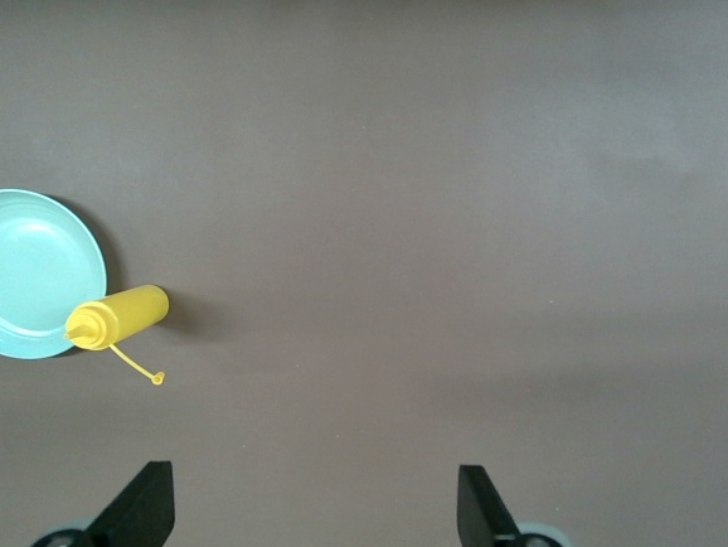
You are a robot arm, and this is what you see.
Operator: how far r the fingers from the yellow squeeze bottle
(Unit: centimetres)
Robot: 35.8 cm.
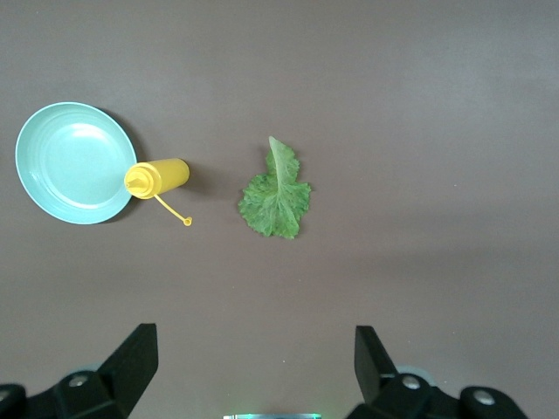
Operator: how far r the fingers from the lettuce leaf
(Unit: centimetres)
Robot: 41.0 cm.
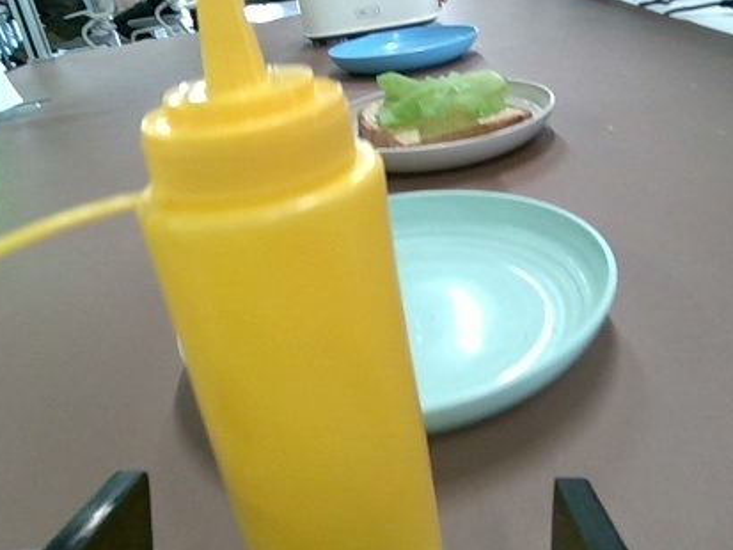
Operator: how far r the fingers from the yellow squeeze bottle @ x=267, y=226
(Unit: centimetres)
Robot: 8.2 cm.
